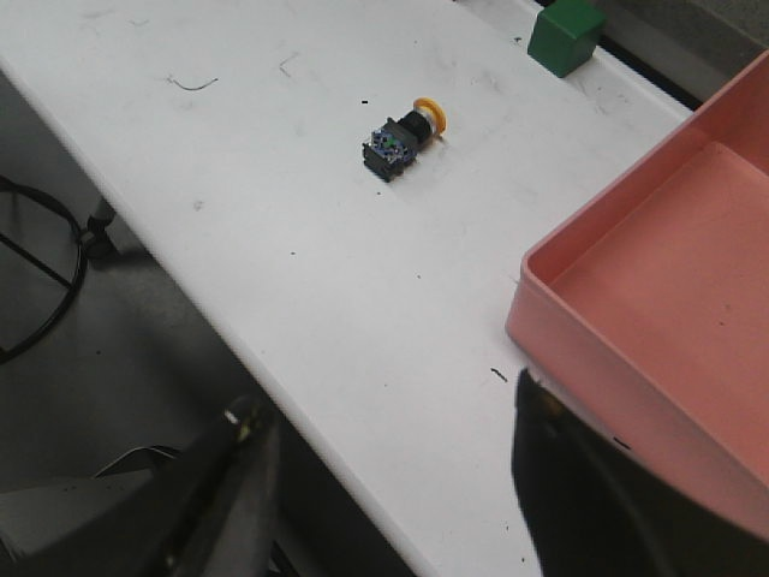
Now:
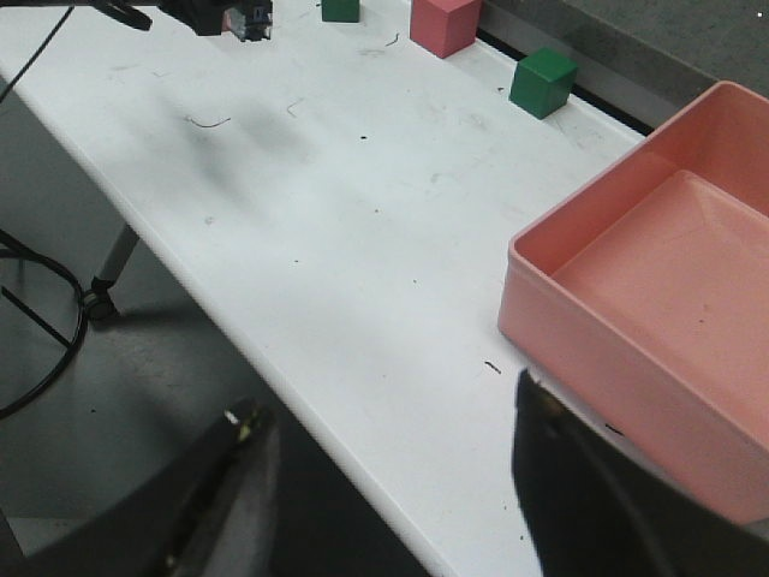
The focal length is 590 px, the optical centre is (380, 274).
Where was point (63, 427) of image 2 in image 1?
[69, 367]
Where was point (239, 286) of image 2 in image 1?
[232, 282]
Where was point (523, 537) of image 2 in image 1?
[524, 558]
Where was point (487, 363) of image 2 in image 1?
[493, 370]
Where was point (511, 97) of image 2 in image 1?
[529, 50]
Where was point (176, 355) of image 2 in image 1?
[178, 295]
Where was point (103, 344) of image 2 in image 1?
[105, 284]
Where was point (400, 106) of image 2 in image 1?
[406, 62]
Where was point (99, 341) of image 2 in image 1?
[100, 281]
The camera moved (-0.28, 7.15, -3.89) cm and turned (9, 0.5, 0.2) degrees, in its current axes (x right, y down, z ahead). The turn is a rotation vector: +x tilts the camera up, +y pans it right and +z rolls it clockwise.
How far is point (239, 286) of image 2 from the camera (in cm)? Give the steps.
In image 1: (232, 282)
Lens distortion: small
Without the rotation = (232, 282) rotated by (-9, -0.5, -0.2) degrees = (224, 376)
Disparity in y = 376 - 286 = 90 px
Pixels from centre = 376 - 274 = 102 px
Depth = (focal length * move down - pixels from centre * move ahead) / disparity = (590 * 7.15 - 102 * (-3.89)) / 90 = (4218.5 - (-396.78)) / 90 = 4615.28 / 90 = 51.3 cm
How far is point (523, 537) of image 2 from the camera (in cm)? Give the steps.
In image 1: (524, 558)
Lens distortion: small
Without the rotation = (524, 558) rotated by (-9, -0.5, -0.2) degrees = (533, 681)
Disparity in y = 681 - 537 = 144 px
Pixels from centre = 681 - 274 = 407 px
Depth = (focal length * move down - pixels from centre * move ahead) / disparity = (590 * 7.15 - 407 * (-3.89)) / 144 = (4218.5 - (-1583.23)) / 144 = 5801.73 / 144 = 40.3 cm
